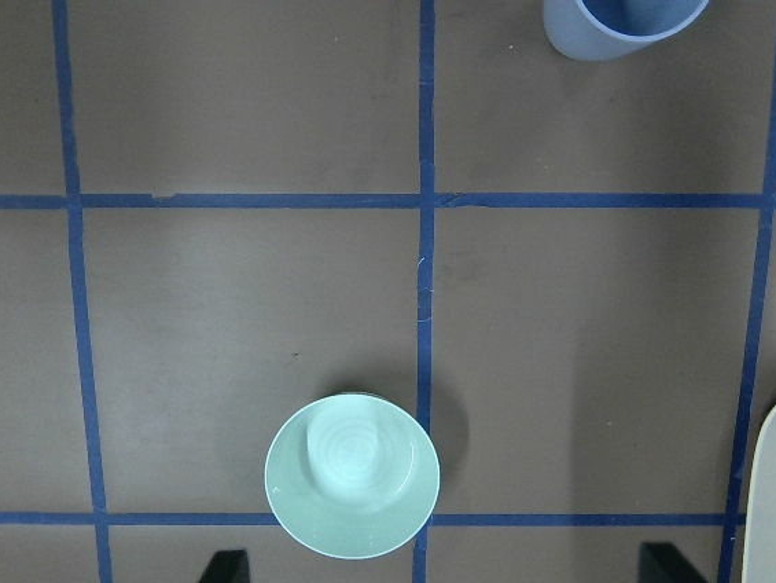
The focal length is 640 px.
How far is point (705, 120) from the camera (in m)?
0.432
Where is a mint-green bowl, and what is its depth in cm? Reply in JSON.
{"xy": [352, 476], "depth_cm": 48.1}
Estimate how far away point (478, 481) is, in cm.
48.1
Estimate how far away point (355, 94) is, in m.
0.429
